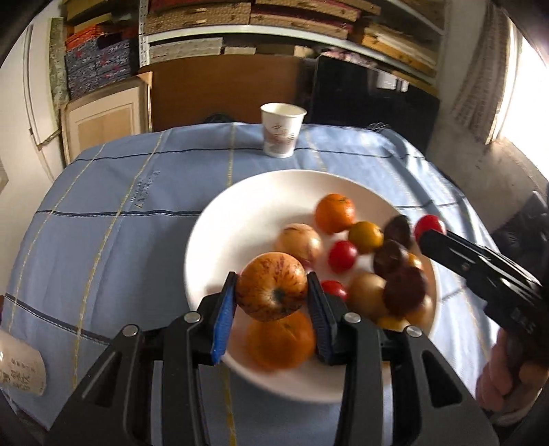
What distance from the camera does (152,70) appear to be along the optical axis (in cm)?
74.3

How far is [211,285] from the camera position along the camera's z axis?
0.555ft

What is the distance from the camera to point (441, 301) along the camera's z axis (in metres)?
0.188

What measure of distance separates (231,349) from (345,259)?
0.410 ft

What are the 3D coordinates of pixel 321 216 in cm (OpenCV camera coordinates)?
(5.3, -1.0, 22.1)

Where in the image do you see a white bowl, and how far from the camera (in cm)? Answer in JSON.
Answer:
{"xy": [240, 220], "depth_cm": 22.3}

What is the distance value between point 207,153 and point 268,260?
0.984 feet

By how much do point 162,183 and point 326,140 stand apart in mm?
334

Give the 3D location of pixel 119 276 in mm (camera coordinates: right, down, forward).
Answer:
(-159, 53, 175)

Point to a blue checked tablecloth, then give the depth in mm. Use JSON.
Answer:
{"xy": [113, 220], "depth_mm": 223}

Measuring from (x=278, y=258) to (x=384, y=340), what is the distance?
66mm

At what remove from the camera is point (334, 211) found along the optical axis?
213 mm

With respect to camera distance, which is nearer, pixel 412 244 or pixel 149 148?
pixel 412 244

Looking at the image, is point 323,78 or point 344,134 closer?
point 344,134

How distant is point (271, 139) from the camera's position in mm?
328

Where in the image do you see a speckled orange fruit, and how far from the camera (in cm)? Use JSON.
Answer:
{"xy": [271, 286], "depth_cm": 10.2}

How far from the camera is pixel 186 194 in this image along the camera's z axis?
26.7 centimetres

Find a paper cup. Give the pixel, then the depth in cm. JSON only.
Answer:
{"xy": [282, 130], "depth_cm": 31.1}

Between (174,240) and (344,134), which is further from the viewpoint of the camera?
(344,134)

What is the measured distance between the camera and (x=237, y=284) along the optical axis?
4.21 inches

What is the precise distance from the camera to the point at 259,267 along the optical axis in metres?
0.106
